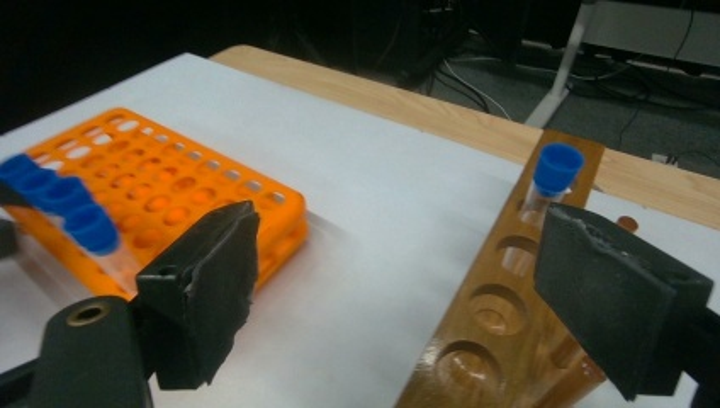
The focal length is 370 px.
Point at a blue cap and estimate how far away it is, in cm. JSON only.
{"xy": [561, 160], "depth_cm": 14.9}
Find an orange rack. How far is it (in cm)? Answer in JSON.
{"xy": [158, 179], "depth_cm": 27.6}
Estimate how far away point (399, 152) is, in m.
0.357
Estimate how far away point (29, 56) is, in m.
0.848
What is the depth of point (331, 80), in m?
0.508
